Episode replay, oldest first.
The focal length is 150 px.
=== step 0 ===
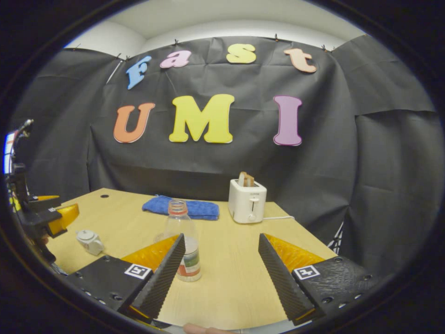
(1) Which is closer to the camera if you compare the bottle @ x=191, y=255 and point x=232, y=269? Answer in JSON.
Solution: {"value": "bottle @ x=191, y=255"}
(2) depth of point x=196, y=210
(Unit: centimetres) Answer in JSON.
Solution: {"value_cm": 60.9}
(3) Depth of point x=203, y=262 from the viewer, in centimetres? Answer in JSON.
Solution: {"value_cm": 31.2}
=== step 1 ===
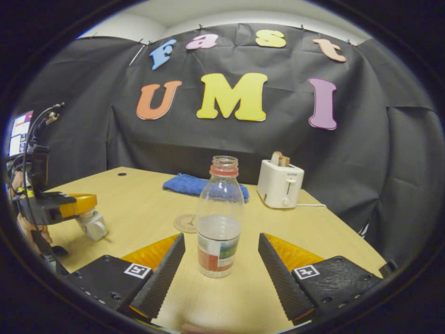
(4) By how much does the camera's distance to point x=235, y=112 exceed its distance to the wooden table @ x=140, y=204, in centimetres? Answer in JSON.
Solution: {"value_cm": 26.4}
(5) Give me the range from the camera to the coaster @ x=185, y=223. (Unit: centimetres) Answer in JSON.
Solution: {"value_cm": 35.1}
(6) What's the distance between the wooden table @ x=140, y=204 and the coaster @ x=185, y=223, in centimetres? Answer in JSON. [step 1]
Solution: {"value_cm": 19.6}
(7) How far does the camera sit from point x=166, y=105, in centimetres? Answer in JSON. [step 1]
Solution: {"value_cm": 78.4}
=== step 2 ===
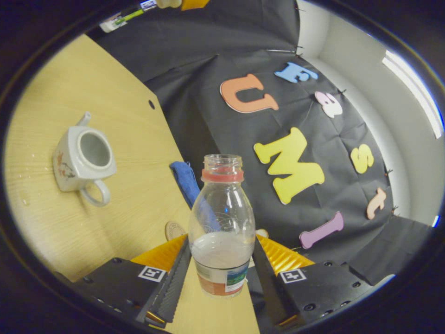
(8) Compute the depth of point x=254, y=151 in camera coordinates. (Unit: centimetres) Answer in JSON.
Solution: {"value_cm": 71.6}
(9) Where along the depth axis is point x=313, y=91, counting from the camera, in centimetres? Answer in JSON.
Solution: {"value_cm": 79.6}
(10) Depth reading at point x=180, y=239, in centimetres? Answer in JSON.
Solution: {"value_cm": 12.3}
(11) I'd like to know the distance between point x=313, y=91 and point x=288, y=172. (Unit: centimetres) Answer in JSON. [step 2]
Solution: {"value_cm": 74.2}
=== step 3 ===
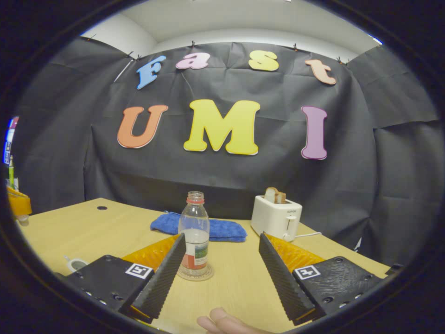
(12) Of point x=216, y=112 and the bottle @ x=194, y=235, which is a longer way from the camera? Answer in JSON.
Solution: {"value": "point x=216, y=112"}
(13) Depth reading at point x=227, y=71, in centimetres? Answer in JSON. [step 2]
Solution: {"value_cm": 80.0}
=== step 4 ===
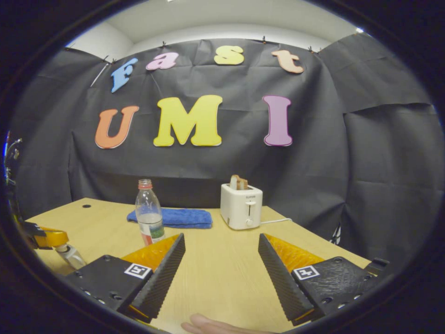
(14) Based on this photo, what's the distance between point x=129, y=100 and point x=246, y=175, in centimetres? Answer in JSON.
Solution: {"value_cm": 89.7}
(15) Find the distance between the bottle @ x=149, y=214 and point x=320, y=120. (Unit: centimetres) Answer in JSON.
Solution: {"value_cm": 89.4}
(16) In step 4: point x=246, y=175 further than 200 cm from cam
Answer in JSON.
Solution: {"value": false}
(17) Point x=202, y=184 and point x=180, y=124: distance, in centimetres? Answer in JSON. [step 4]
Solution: {"value_cm": 36.1}
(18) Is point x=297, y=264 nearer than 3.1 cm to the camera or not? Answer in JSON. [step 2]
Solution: {"value": false}
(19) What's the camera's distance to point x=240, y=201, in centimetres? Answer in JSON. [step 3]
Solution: {"value_cm": 67.4}
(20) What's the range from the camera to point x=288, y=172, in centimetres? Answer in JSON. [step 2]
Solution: {"value_cm": 70.0}
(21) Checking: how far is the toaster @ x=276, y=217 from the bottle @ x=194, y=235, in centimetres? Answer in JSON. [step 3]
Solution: {"value_cm": 31.0}
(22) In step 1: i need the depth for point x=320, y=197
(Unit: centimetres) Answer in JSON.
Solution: {"value_cm": 63.3}
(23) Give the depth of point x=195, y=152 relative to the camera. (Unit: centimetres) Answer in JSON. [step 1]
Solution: {"value_cm": 75.5}
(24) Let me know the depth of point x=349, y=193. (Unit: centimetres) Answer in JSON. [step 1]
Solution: {"value_cm": 54.3}
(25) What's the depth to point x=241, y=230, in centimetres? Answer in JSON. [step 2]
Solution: {"value_cm": 10.7}
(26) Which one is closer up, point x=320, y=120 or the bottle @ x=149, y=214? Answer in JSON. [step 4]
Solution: {"value": "bottle @ x=149, y=214"}
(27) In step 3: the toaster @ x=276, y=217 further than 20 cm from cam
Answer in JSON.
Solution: {"value": true}
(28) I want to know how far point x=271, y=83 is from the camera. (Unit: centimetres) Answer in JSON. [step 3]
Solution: {"value_cm": 68.6}
